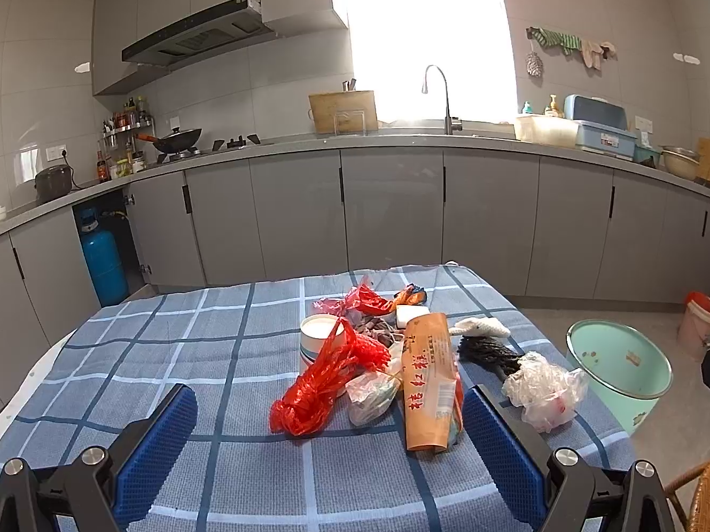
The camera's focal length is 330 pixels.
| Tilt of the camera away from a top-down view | 68 deg |
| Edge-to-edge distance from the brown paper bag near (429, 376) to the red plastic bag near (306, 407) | 0.019 m |
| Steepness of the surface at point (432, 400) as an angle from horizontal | 13 deg |
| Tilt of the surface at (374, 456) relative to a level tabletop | 0 deg |
